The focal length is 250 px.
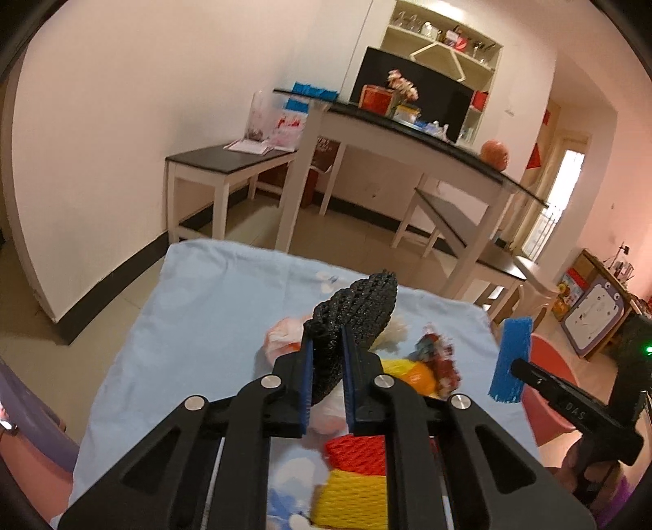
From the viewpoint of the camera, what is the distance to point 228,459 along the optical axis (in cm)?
4.2

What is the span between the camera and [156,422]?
145mm

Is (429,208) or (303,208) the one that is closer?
(429,208)

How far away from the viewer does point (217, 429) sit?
0.058 meters

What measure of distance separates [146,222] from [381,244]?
1.430 meters

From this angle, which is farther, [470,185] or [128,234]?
[128,234]

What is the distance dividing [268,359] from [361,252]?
4.469ft

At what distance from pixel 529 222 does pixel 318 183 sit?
9.596 feet

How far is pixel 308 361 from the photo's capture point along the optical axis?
8.9cm

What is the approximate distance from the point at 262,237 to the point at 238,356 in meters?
1.194

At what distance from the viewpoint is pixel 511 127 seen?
4.283 feet

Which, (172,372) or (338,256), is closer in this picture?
(172,372)

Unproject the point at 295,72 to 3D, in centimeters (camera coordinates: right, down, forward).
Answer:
(-23.0, -142.2, 140.0)

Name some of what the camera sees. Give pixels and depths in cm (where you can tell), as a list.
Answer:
- blue foam net sleeve (512, 359)
- pink bucket (546, 367)
- light blue cloth (196, 310): 25.4 cm
- crumpled clear plastic bag (281, 334)
- yellow wrapper (404, 367): 25.4 cm
- red foam net (357, 453)

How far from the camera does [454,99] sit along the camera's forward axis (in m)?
1.132

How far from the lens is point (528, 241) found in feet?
8.499

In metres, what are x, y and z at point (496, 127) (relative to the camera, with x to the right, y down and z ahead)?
(1.277, -1.063, 1.349)

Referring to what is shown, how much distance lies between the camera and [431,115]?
1.211 m
